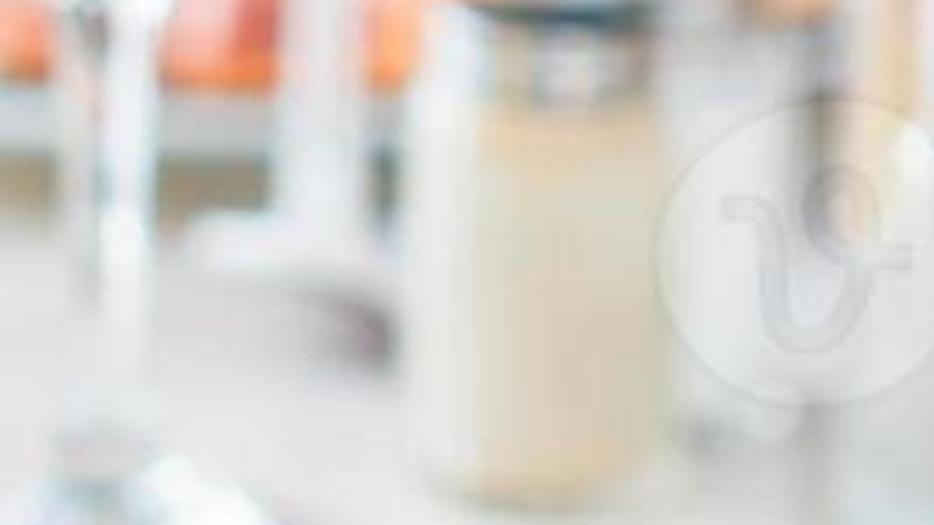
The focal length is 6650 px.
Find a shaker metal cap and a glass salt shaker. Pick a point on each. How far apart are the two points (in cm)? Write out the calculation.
Shaker metal cap: pixel (543, 47), depth ≈ 80.9 cm
Glass salt shaker: pixel (718, 166), depth ≈ 82.9 cm
Gap across the image ≈ 2.6 cm
Depth gap = 82.9 - 80.9 = 2.0 cm
Straight-line distance = sqrt(gap across the image^2 + depth gap^2) = sqrt(2.6^2 + 2.0^2) = 3.3 cm
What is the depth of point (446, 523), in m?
0.809
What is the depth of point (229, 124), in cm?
90.0
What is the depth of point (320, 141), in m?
0.867
